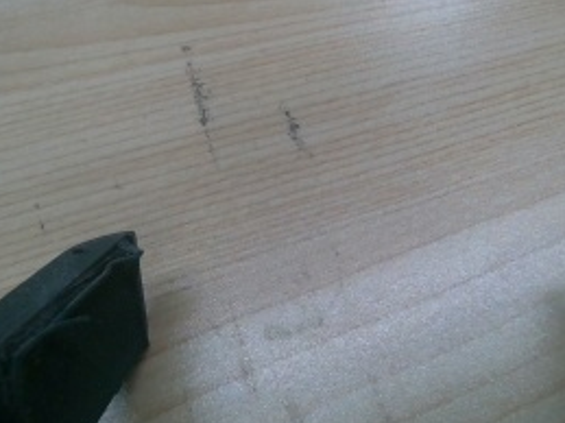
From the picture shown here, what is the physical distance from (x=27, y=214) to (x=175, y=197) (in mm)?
35

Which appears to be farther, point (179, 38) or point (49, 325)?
point (179, 38)

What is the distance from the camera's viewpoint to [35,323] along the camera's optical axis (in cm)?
6.3

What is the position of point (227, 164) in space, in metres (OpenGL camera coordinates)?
(-0.013, 0.011, -0.118)

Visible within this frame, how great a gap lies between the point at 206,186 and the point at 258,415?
54 mm

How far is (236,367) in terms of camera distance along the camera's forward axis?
0.312 feet

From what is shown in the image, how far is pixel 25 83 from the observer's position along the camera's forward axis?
0.136 m

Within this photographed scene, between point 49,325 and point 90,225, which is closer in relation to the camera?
point 49,325

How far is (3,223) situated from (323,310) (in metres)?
0.078

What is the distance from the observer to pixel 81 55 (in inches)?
5.51

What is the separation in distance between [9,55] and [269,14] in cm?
7.6

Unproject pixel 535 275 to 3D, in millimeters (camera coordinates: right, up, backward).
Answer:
(55, -14, -98)

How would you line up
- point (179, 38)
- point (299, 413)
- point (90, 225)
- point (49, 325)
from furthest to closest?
point (179, 38) → point (90, 225) → point (299, 413) → point (49, 325)

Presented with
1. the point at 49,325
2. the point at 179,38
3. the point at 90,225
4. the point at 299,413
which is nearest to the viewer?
the point at 49,325

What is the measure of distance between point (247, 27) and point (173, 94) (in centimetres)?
3.1

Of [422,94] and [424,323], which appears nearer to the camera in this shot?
[424,323]

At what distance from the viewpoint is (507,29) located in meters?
0.133

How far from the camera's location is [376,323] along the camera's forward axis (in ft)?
0.317

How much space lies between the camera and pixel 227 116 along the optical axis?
0.125 m

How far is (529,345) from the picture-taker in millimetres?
92

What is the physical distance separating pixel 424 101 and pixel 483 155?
22 mm

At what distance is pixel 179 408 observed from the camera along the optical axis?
9.2 cm

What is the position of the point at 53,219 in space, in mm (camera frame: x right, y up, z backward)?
(-54, -2, -115)
